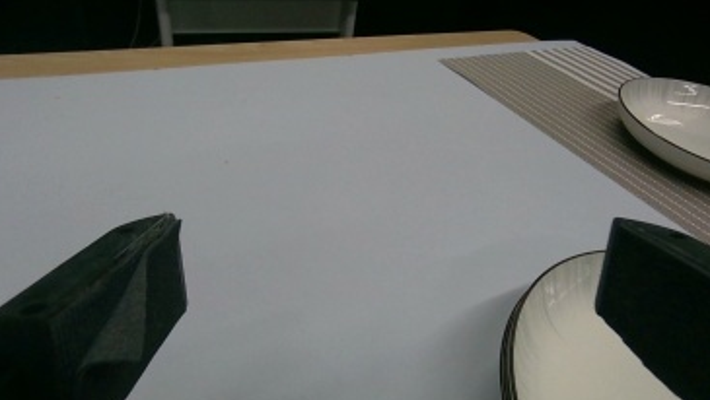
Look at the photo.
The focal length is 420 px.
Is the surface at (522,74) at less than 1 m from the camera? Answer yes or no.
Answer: Yes.
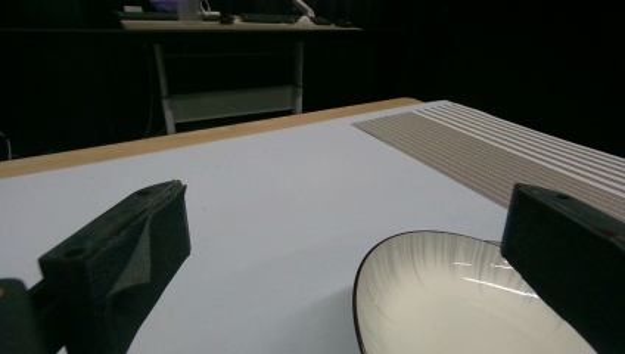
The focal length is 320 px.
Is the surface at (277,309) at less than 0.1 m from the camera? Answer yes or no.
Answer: No.
